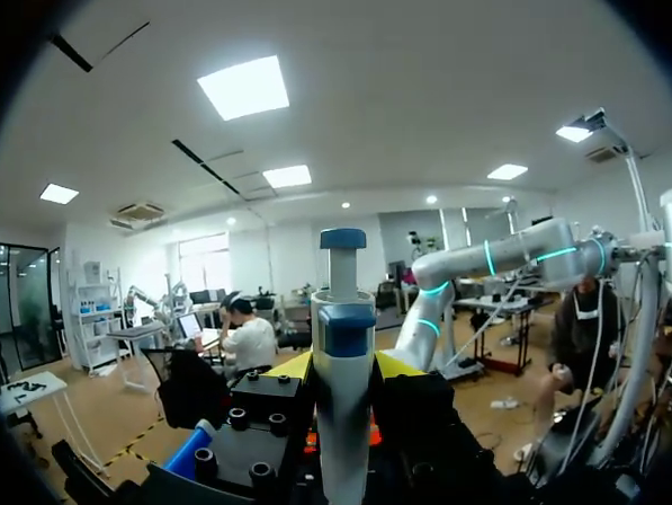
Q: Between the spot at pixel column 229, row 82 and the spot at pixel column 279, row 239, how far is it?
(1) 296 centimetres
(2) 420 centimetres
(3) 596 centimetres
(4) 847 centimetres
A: (2) 420 centimetres
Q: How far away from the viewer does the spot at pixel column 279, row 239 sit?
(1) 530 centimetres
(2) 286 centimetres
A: (1) 530 centimetres
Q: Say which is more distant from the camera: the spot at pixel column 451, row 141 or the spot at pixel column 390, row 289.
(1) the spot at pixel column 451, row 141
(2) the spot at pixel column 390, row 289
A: (2) the spot at pixel column 390, row 289
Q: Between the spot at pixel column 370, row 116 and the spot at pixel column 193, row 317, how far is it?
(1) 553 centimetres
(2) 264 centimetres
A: (2) 264 centimetres
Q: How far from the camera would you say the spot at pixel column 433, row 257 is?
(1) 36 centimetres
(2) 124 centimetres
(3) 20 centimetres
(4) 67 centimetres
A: (4) 67 centimetres
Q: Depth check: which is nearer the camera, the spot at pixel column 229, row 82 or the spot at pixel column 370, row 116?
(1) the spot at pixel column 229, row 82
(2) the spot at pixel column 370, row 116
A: (1) the spot at pixel column 229, row 82
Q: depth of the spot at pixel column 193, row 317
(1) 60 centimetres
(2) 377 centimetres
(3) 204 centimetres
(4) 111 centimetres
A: (3) 204 centimetres
